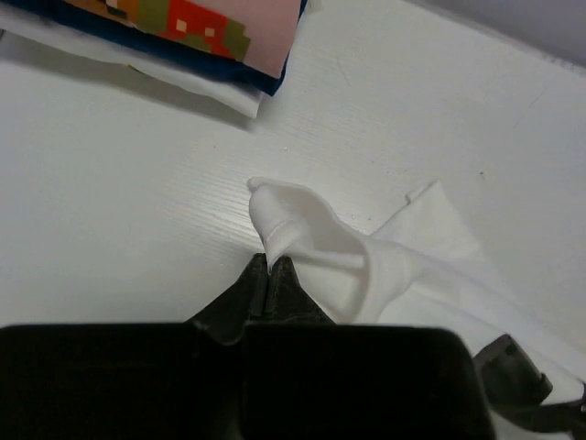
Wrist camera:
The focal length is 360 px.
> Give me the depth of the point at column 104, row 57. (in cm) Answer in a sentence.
Measured from the camera, the point at column 104, row 57 is 30.2 cm away.
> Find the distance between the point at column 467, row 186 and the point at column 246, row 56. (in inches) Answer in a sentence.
The point at column 467, row 186 and the point at column 246, row 56 are 10.4 in apart.
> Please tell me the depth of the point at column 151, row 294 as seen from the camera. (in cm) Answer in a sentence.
The estimated depth of the point at column 151, row 294 from the camera is 32.5 cm.
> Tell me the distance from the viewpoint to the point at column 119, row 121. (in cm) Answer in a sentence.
In camera coordinates, the point at column 119, row 121 has a depth of 34.4 cm.
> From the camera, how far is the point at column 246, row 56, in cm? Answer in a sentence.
The estimated depth of the point at column 246, row 56 from the camera is 27.9 cm.
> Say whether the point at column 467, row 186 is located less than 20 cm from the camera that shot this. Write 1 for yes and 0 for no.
0
